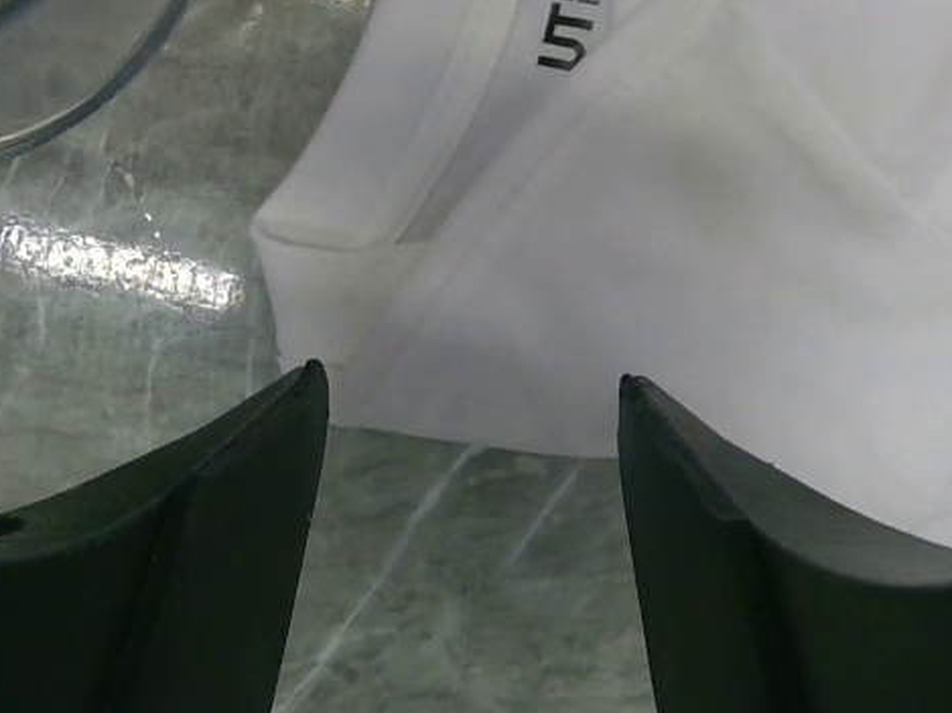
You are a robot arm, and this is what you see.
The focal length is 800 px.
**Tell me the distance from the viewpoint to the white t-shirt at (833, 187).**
The white t-shirt at (833, 187) sits about 20.6cm away.

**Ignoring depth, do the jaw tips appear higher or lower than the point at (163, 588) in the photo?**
In the photo, the jaw tips appear higher than the point at (163, 588).

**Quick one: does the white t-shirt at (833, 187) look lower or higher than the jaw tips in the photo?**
In the photo, the white t-shirt at (833, 187) appears higher than the jaw tips.

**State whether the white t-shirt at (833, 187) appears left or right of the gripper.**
Should be right.

